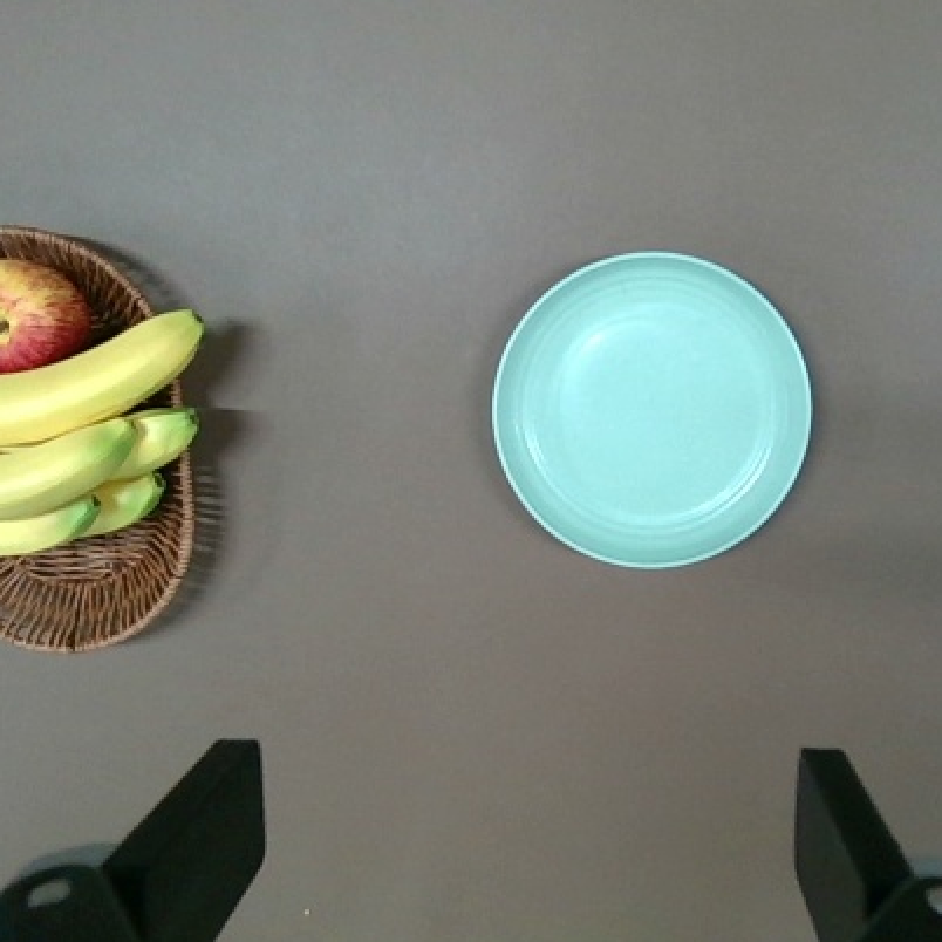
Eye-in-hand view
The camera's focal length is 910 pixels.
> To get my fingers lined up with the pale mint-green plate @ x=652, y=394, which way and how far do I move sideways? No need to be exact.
2 inches right.
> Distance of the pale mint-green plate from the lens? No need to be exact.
23 inches.
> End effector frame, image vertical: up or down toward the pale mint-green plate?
Up.
